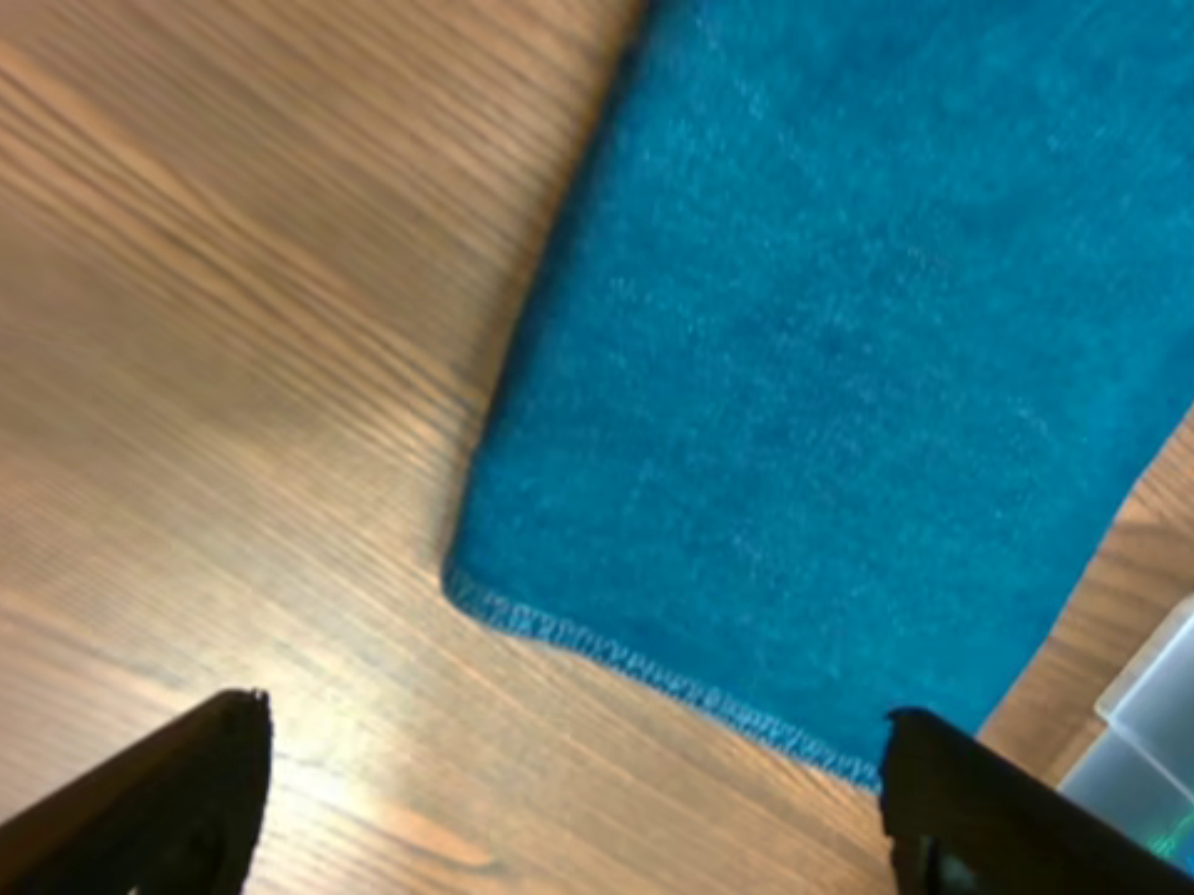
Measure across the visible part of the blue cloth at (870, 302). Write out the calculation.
Physical span: about 21.0 cm
Edge pixels: (580, 177), (1167, 431)
Apparent span = sqrt((1167 - 580)^2 + (431 - 177)^2) = 640 px
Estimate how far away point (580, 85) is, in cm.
27.1
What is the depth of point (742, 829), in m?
0.352
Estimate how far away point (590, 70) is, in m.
0.270
